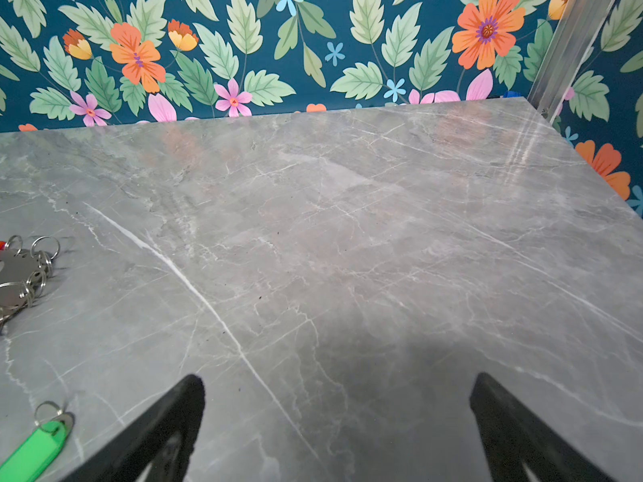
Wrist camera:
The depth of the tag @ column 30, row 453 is 16.3 cm.
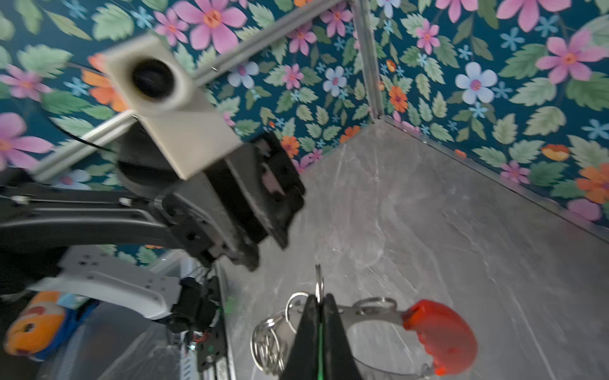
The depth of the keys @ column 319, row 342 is 7.2 cm.
